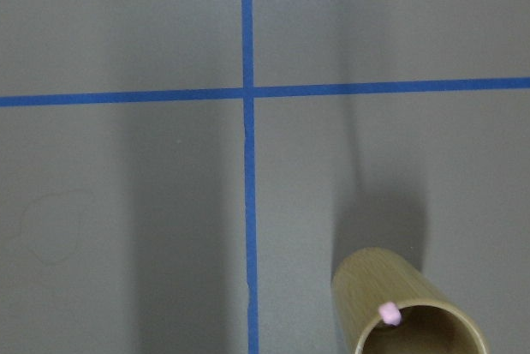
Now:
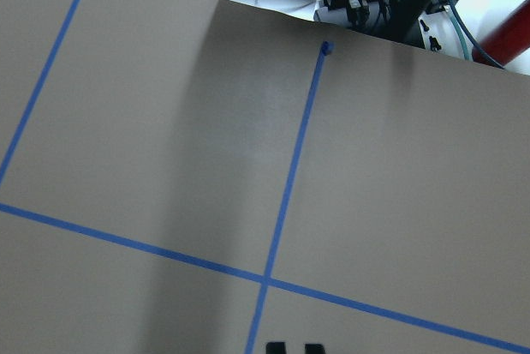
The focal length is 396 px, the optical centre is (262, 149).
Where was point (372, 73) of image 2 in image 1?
out of view
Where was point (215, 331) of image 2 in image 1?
[201, 176]
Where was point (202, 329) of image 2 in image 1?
[184, 178]
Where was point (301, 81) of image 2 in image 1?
out of view
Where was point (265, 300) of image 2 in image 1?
[255, 118]
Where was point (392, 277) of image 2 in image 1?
[428, 34]
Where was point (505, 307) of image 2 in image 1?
out of view
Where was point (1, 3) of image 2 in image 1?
out of view
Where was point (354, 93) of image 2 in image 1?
out of view
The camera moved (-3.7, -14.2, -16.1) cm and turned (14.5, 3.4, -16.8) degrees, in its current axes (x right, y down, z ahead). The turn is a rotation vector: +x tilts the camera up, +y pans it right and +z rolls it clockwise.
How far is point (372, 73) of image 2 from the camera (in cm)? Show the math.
Same point in image 1: out of view, so can't triangulate
Estimated depth ≈ 61.5 cm
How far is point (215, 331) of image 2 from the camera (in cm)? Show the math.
Same point in image 1: (201, 176)
Lens distortion: small
With the camera's turn undone = (201, 176) rotated by (-14.5, -3.4, 16.8) degrees = (153, 256)
Parallax in y = 256 - 331 = -75 px
Pixels from centre = 256 - 149 = 107 px
Depth = (focal length * move down - pixels from centre * move ahead) / parallax = (396 * (-14.2) - 107 * (-16.1)) / (-75) = (-5623.2 - (-1722.7)) / (-75) = -3900.5 / (-75) = 52.0 cm
